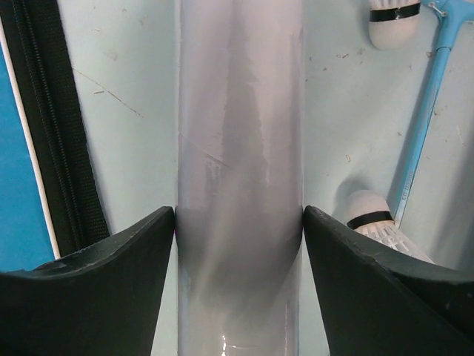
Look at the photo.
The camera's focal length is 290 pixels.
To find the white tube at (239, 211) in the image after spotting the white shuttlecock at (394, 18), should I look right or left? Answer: left
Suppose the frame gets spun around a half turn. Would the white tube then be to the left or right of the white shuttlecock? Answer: right
